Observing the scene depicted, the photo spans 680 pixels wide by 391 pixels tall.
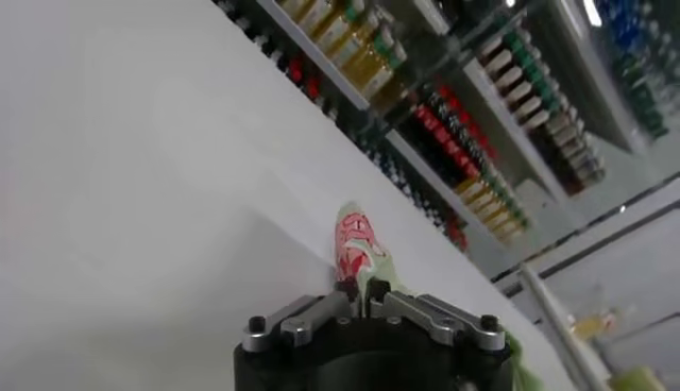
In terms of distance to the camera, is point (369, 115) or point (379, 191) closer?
point (379, 191)

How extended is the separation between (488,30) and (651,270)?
281.7 cm

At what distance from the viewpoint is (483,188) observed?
4.896ft

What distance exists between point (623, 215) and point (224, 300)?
3063mm

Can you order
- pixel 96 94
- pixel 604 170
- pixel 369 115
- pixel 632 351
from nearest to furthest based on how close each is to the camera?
pixel 96 94 < pixel 369 115 < pixel 604 170 < pixel 632 351

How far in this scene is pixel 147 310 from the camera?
169 mm

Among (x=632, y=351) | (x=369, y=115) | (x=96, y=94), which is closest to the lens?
(x=96, y=94)

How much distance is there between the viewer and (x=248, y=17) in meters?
1.297

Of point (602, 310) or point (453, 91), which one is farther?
point (453, 91)

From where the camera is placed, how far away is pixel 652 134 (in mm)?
1455

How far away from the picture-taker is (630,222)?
249.5 cm

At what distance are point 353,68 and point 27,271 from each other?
1197mm

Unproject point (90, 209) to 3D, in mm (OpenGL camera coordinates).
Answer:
(-127, -4, -177)

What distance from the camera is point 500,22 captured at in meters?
1.047

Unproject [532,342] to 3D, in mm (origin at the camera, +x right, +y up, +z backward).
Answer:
(409, -300, -738)

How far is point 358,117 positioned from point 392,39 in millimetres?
313

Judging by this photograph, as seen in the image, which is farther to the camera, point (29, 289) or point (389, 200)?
point (389, 200)

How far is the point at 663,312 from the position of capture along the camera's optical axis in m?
2.990

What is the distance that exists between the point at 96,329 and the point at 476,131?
1.428 metres

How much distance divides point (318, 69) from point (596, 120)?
1284 mm

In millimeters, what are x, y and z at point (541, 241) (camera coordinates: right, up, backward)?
(915, -183, -1585)

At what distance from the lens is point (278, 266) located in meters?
0.262

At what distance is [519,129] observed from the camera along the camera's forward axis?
1351mm
